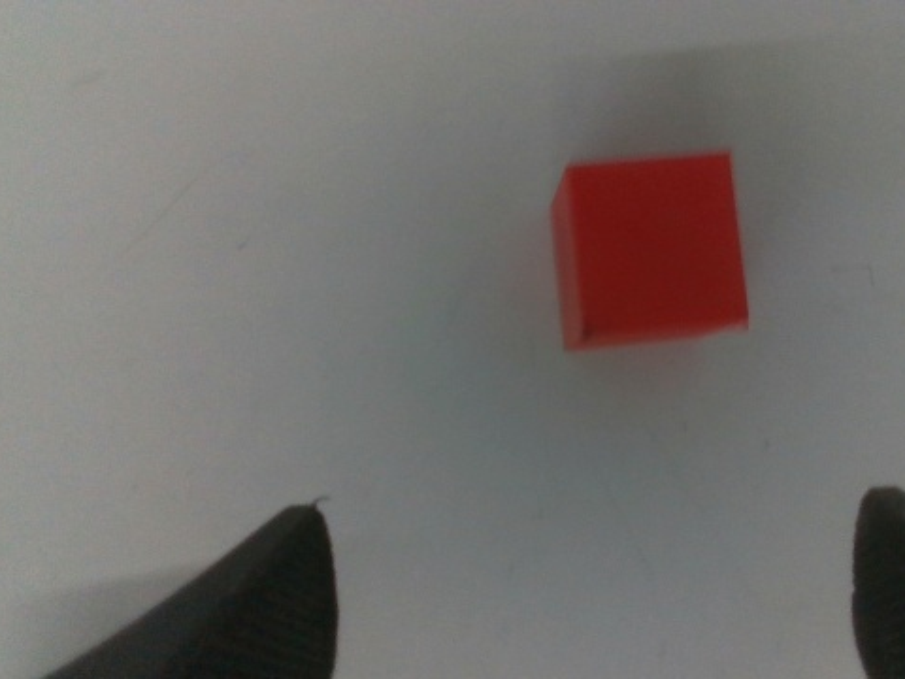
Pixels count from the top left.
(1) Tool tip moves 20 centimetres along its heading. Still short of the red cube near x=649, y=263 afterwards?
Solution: No.
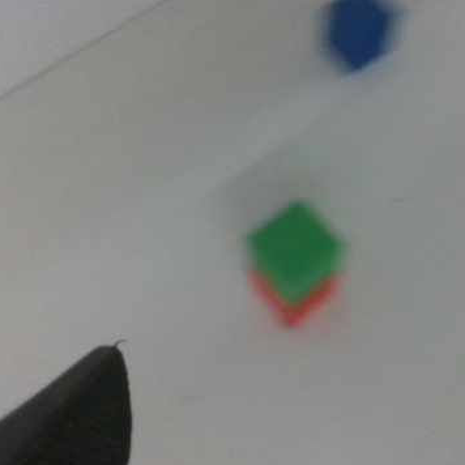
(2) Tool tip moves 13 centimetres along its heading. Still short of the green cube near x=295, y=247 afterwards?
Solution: Yes.
